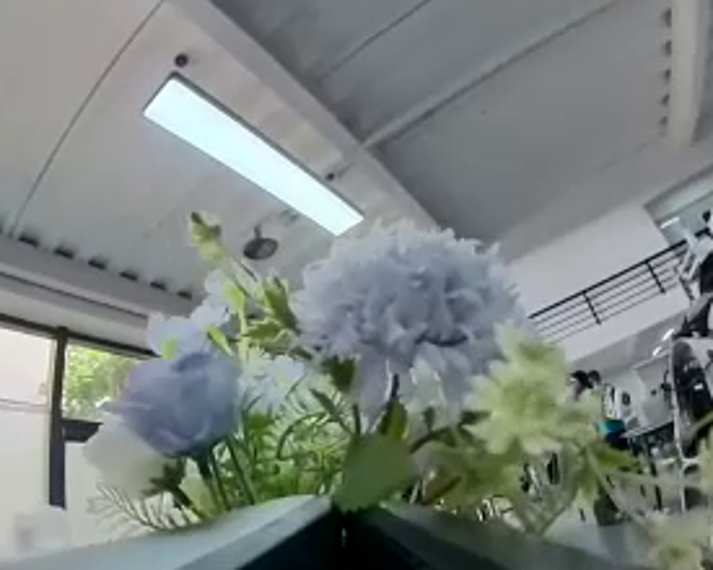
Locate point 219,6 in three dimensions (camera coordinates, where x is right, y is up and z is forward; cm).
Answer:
(-53.8, 111.4, 134.0)

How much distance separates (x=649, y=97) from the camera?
217.5 cm

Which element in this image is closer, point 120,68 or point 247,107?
point 120,68

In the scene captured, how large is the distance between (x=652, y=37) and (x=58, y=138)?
323.1cm

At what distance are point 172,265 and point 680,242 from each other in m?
8.96

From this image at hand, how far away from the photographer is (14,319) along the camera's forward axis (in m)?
2.10

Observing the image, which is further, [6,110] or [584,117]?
[584,117]

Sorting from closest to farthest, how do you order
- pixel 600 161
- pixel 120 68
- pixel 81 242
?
pixel 120 68 → pixel 81 242 → pixel 600 161

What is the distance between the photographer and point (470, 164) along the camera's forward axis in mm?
2423

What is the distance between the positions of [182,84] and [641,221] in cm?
895.8

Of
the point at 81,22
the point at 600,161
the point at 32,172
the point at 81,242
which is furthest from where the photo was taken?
the point at 600,161

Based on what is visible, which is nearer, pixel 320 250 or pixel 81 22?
pixel 81 22

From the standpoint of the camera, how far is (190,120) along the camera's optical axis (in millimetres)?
1364

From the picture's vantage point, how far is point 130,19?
125.6cm

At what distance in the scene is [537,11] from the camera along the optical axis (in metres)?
1.60

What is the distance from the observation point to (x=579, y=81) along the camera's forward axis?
2007 millimetres

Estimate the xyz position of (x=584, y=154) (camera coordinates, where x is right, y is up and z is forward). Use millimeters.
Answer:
(1643, 960, 2555)

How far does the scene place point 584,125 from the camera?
2.31 m

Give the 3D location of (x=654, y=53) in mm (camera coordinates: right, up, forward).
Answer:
(1804, 1432, 1875)

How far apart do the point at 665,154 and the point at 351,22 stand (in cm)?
264.8

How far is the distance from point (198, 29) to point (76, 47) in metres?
0.51

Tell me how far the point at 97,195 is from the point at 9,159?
0.50 meters

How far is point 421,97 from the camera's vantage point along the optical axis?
193.8 centimetres
